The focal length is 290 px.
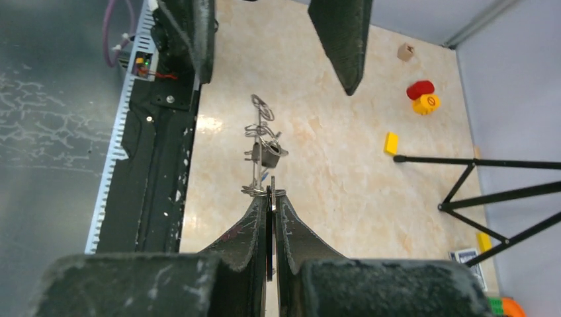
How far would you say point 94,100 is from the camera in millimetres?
481

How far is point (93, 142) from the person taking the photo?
0.462 metres

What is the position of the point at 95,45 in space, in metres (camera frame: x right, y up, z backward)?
(-0.333, 0.207, -0.509)

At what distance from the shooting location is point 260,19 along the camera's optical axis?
0.649 meters

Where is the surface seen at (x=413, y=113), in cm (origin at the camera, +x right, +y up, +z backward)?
(33.3, 11.9, -71.6)

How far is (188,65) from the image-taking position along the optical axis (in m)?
0.531

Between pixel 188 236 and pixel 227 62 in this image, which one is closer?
pixel 188 236

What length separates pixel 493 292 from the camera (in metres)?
0.647

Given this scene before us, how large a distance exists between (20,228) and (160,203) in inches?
7.31

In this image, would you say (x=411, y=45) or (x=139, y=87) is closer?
(x=139, y=87)

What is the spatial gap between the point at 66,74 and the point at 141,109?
13.4cm

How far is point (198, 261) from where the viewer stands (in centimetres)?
3.3

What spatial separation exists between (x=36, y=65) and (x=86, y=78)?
0.075m

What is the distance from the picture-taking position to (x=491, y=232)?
0.527 metres

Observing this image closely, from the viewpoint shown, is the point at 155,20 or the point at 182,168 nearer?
the point at 155,20

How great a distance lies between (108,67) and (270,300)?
0.542 meters

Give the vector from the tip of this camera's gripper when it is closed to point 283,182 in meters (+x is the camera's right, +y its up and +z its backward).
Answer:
(0.009, -0.022, -0.405)

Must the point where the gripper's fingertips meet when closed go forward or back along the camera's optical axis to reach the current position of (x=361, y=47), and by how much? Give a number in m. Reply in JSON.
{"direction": "back", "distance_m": 0.022}

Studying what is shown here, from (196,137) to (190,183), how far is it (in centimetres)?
8.7

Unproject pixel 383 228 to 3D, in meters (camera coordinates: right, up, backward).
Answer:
(0.214, -0.143, -0.595)

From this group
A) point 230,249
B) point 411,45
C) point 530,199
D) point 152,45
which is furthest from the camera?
point 411,45

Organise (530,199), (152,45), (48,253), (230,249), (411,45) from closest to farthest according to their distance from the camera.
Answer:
(230,249) < (48,253) < (152,45) < (530,199) < (411,45)

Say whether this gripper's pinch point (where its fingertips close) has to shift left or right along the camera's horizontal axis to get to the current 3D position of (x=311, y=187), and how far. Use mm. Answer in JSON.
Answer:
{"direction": "right", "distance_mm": 66}

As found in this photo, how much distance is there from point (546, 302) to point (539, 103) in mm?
434

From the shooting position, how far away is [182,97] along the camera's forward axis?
1.734 ft

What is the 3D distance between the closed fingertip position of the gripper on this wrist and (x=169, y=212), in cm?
37.6

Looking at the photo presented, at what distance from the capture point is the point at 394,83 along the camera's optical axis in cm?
72.5
